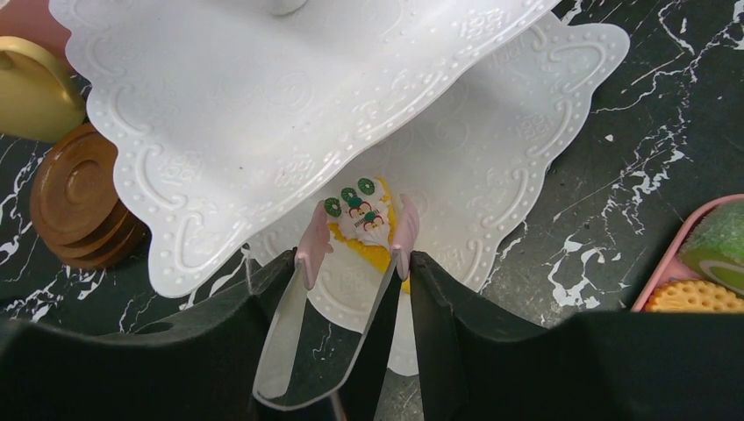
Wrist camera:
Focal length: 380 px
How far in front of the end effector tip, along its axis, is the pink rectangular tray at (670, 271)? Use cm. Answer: about 2.2 cm
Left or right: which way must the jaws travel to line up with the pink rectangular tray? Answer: right
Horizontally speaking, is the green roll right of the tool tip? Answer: yes
